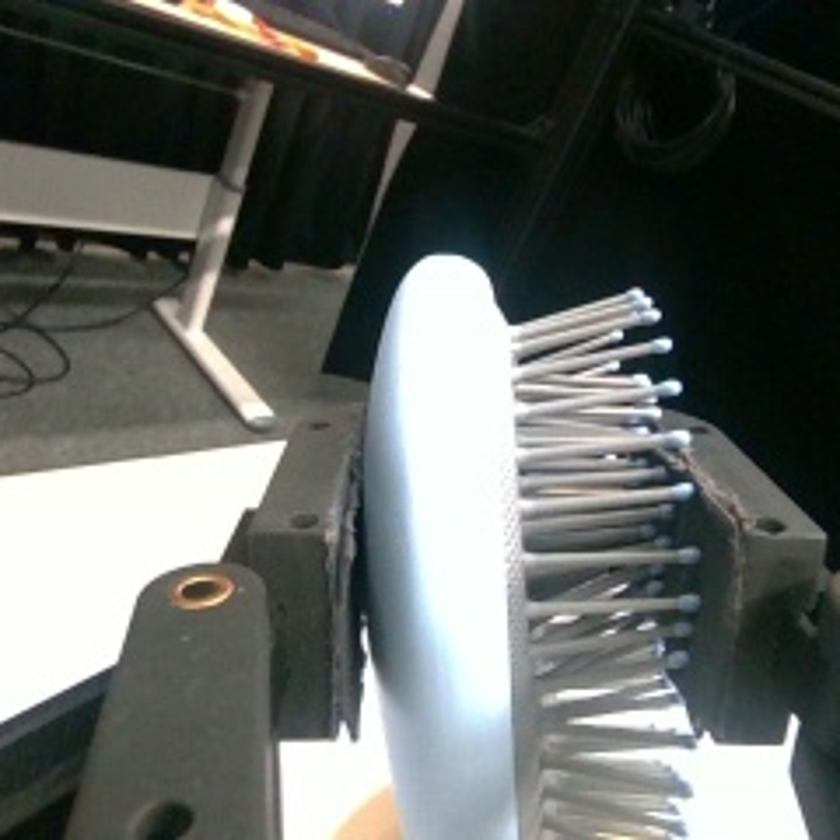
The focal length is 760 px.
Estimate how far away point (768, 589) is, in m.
0.082
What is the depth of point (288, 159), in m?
2.051
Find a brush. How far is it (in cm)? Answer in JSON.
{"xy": [477, 649], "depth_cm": 8.0}
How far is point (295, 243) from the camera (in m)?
2.237
